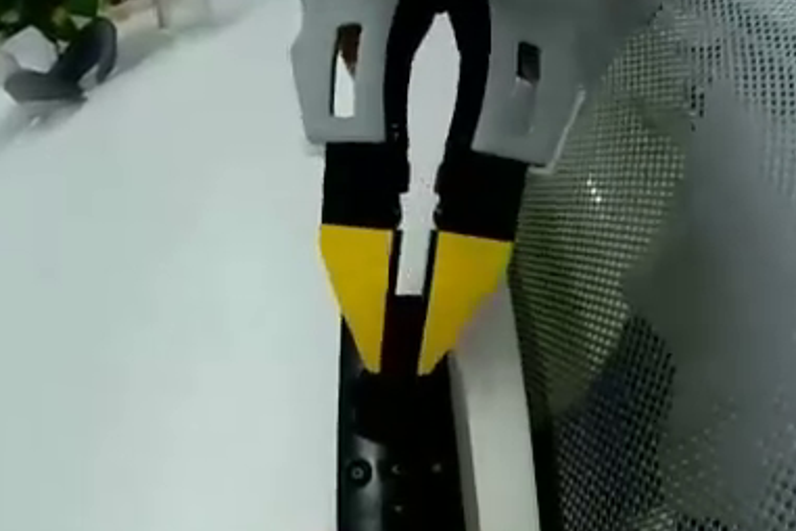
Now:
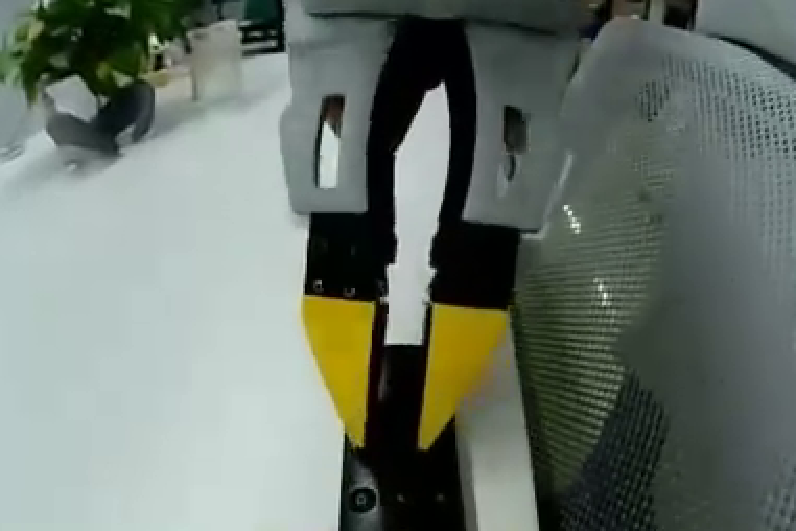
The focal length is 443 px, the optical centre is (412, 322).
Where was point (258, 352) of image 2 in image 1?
[245, 311]
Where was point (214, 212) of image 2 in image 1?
[187, 151]
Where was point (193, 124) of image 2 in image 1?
[161, 55]
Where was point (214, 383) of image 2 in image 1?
[202, 352]
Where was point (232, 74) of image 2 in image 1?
out of view
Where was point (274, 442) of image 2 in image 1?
[272, 414]
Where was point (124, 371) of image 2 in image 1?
[109, 347]
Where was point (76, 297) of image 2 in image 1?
[52, 268]
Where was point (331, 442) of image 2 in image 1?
[330, 410]
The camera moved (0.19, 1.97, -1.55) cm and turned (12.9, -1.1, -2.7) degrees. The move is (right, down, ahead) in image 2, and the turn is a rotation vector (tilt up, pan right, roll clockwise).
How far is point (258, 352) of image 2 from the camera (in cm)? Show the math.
Same point in image 1: (245, 311)
Lens distortion: too large to triangulate
Depth ≈ 19.8 cm
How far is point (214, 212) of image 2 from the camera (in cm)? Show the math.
Same point in image 1: (187, 151)
Lens distortion: too large to triangulate
Depth ≈ 30.9 cm
